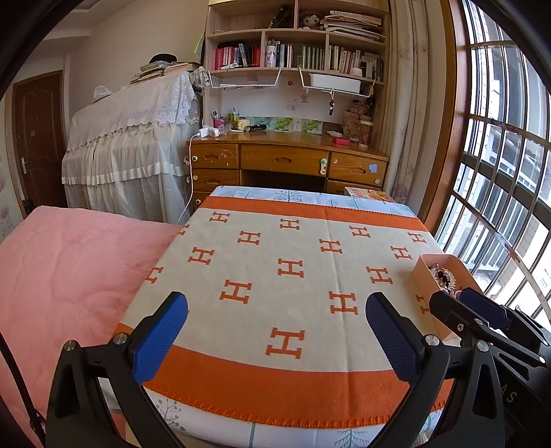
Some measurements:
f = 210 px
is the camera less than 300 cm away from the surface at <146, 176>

Yes.

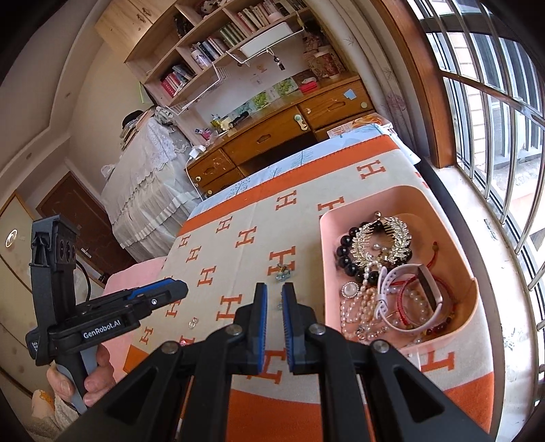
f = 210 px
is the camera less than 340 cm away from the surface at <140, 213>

Yes.

